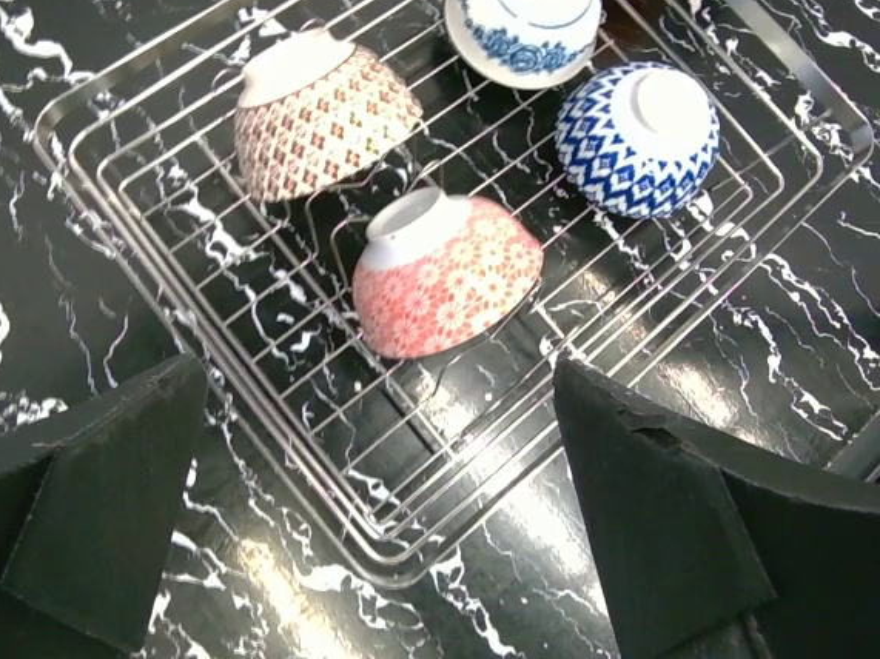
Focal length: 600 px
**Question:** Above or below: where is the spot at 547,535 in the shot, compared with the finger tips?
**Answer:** below

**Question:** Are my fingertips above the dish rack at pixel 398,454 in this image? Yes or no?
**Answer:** yes

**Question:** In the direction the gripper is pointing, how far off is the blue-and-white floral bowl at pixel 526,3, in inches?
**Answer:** 12.9

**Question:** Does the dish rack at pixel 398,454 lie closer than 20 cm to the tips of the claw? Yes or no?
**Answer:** no

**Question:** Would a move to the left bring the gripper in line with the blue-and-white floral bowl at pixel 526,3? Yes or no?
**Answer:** no

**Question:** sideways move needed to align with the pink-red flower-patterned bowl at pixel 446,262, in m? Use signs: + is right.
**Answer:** +0.030

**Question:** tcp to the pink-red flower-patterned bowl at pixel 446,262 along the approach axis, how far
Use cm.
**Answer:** 12.9

